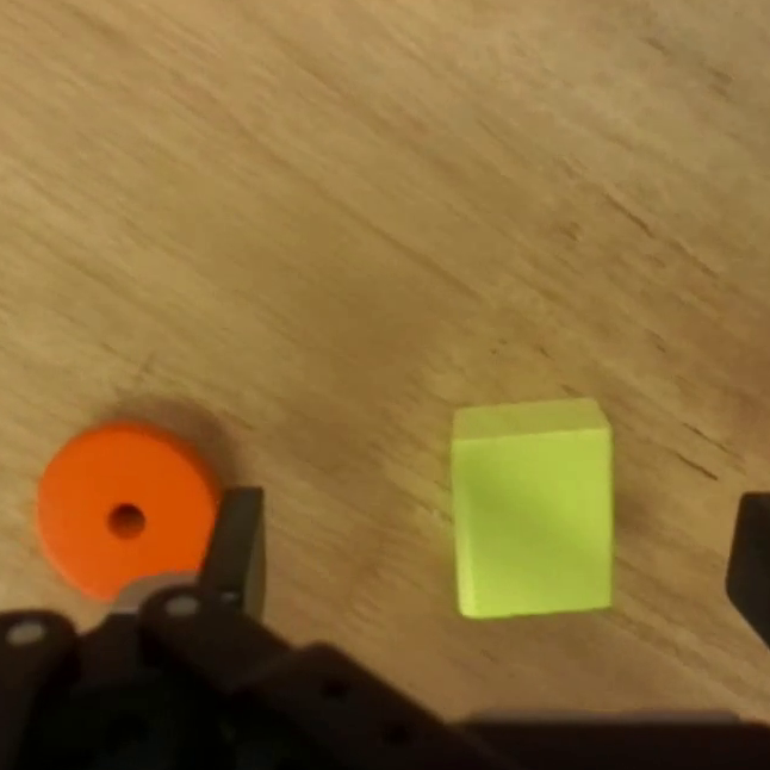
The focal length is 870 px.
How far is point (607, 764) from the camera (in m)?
0.09
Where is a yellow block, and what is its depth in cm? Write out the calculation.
Location: (533, 520)
Endpoints: (452, 513), (611, 503)
Apparent size = √((611 - 452)² + (513 - 503)²) = 159 px
True size ≈ 2.8 cm
Distance from the camera = focal length · true size / apparent size = 870 · 2.8 / 159 = 15.3 cm
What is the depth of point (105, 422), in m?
0.18
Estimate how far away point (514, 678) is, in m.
0.19
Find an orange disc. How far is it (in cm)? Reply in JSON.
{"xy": [125, 492], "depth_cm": 17.2}
